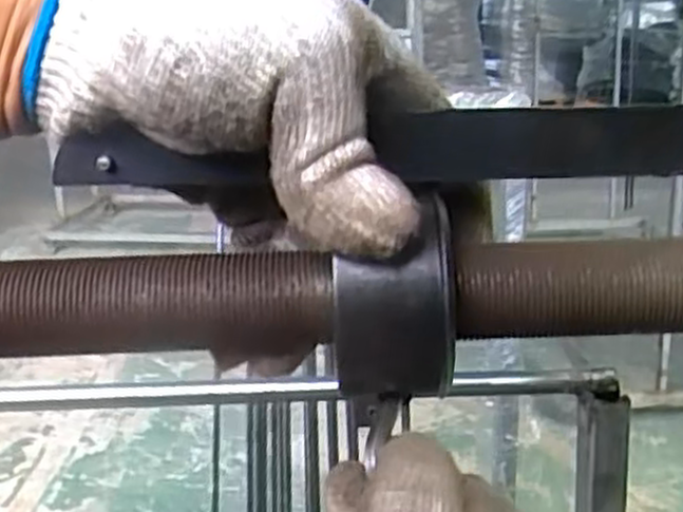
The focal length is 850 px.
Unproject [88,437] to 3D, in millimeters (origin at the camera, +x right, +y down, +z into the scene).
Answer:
(-791, 567, 2690)

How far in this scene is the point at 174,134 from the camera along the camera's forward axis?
25.3cm

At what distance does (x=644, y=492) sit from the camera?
2323 millimetres

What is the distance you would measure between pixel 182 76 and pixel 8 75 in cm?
6.6

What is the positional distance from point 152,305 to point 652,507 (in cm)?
228.2

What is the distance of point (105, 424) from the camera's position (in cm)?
278.0

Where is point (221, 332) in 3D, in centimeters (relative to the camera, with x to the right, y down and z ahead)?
(-3.9, 2.5, 27.6)

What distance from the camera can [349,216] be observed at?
0.781 feet

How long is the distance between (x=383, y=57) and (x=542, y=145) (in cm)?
5.9

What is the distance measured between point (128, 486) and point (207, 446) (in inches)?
10.85

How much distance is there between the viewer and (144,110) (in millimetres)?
245

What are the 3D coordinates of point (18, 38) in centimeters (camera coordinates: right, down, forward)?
(-9.7, -6.5, 25.6)

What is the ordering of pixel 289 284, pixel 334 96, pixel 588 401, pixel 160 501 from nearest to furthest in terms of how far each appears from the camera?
1. pixel 334 96
2. pixel 289 284
3. pixel 588 401
4. pixel 160 501

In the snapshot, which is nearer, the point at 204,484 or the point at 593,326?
the point at 593,326

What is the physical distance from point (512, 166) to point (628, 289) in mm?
53

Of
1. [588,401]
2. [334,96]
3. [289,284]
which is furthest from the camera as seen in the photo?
[588,401]

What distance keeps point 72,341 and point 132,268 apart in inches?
1.22

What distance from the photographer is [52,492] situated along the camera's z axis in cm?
246.3

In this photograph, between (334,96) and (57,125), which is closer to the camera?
(334,96)

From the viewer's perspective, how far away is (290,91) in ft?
0.77

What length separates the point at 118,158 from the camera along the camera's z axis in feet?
0.90

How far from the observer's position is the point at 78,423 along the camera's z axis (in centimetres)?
270.9

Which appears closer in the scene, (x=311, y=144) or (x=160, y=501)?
(x=311, y=144)
